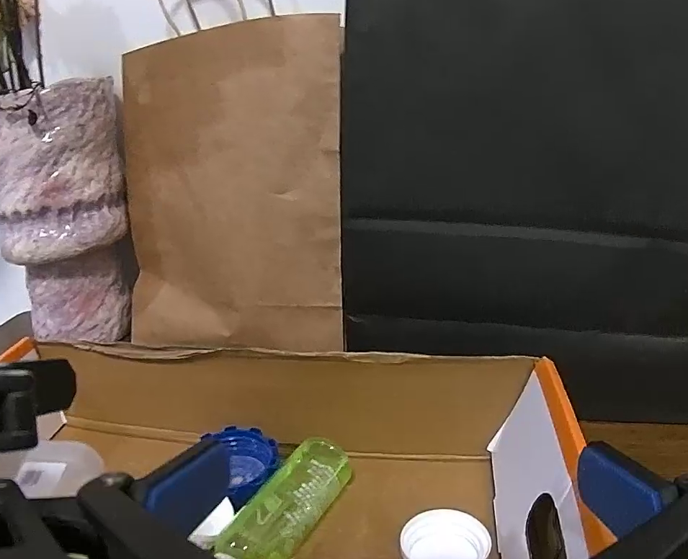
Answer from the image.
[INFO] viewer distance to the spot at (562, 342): 12.3 inches.
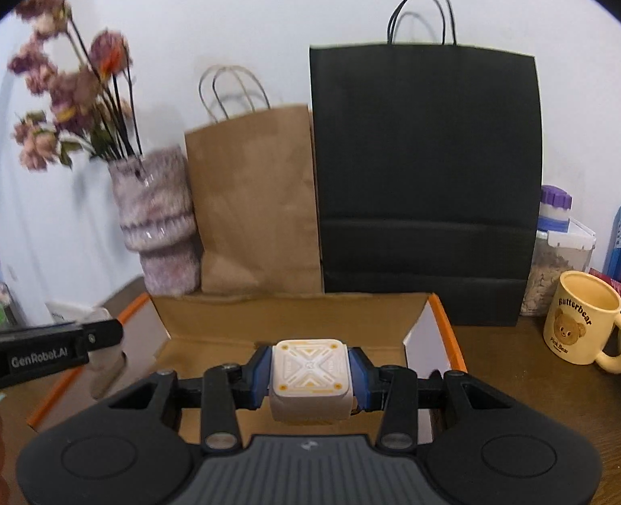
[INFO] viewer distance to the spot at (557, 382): 8.2 inches.
